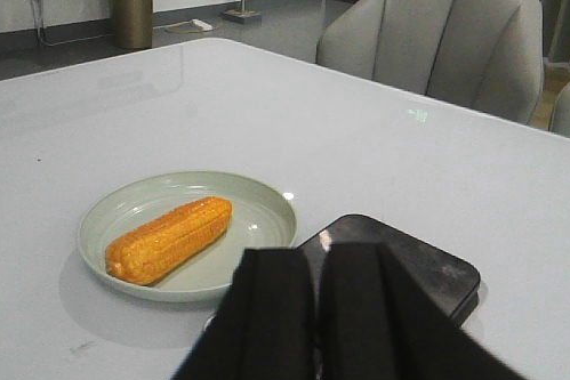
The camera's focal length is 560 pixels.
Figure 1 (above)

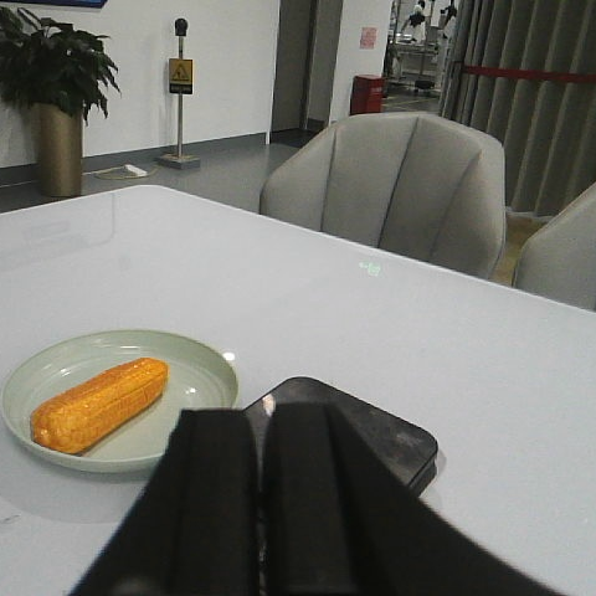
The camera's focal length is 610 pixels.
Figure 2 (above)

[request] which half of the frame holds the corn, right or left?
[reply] left
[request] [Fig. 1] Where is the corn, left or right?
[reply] left
